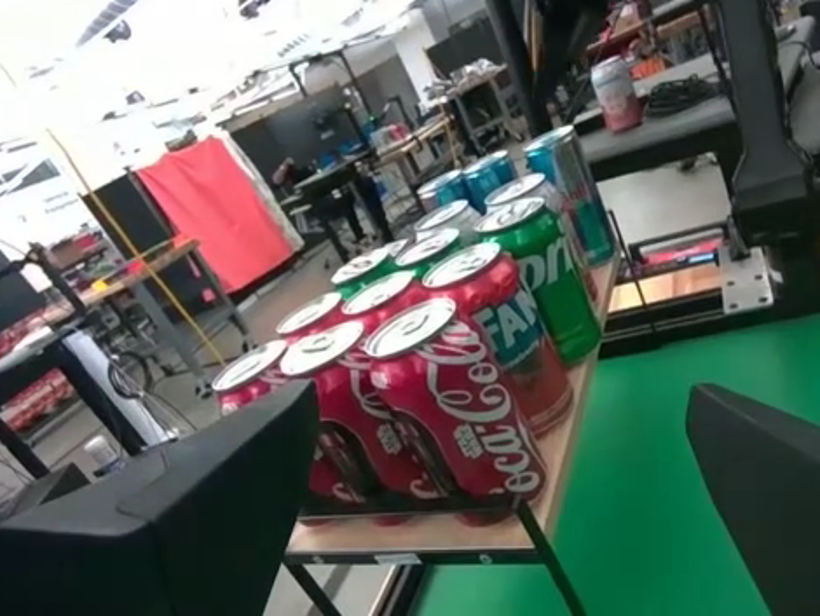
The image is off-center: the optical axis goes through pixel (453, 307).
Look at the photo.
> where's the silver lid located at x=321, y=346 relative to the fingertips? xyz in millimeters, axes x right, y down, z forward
-87, 4, 221
